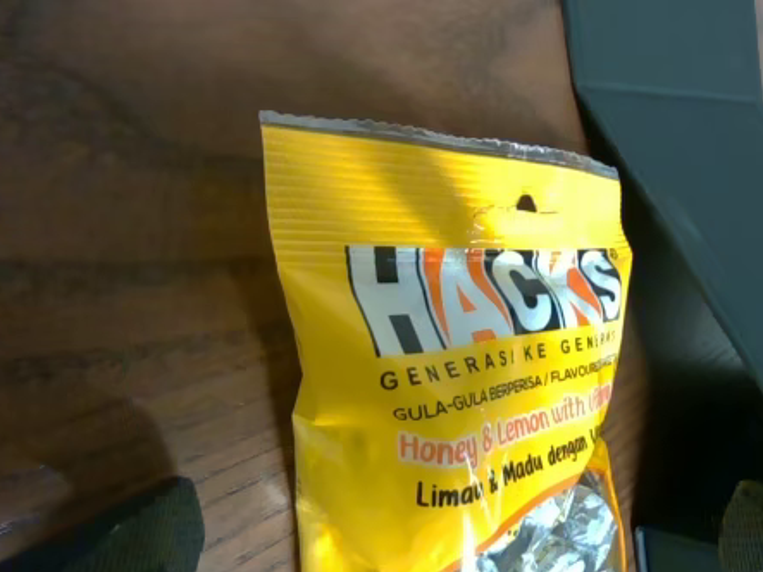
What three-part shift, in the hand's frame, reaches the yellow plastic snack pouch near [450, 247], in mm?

The fingertips need to go 1 millimeter left, 33 millimeters up and 38 millimeters forward.

